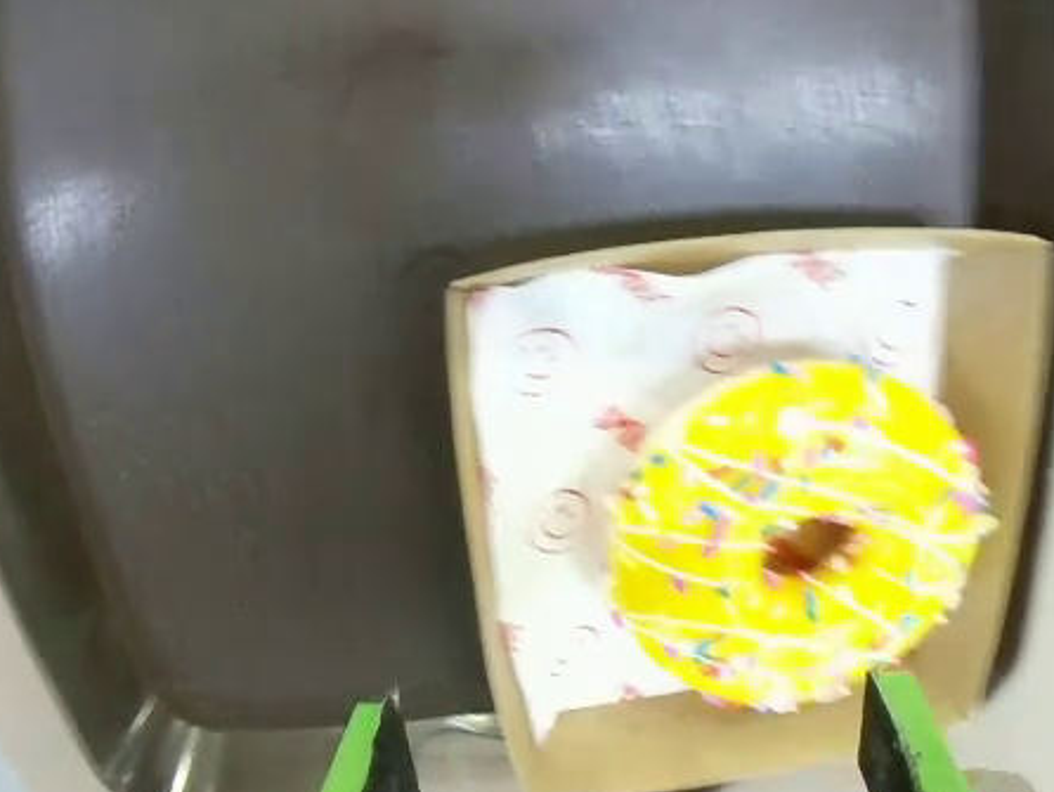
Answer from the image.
The estimated width of the yellow donut is 0.091m.
The yellow donut has a depth from the camera of 0.197m.
